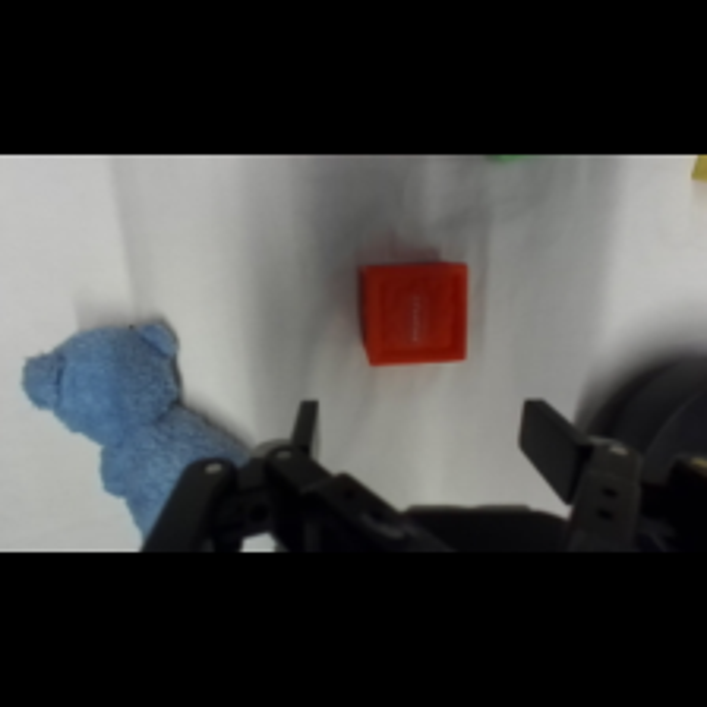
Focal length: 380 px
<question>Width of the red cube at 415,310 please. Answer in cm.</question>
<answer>5.8</answer>
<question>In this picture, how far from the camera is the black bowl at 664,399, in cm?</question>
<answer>22.9</answer>
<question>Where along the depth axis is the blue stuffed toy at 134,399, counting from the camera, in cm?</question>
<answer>22.6</answer>
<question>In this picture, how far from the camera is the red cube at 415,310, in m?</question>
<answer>0.208</answer>
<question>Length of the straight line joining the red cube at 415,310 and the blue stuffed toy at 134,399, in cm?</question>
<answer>17.2</answer>
